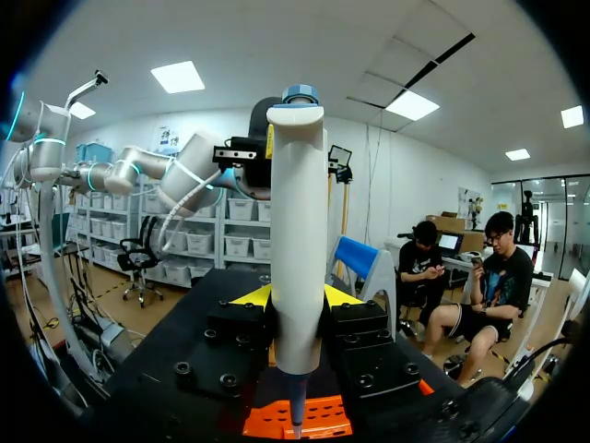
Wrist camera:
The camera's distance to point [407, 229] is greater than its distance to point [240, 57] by 1.50 m.
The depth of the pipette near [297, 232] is 0.08 m.
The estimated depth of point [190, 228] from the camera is 2.25 m.
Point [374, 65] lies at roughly 1.45 m from the camera.
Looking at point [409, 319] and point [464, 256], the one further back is point [409, 319].
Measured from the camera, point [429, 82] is 1.45 m away.
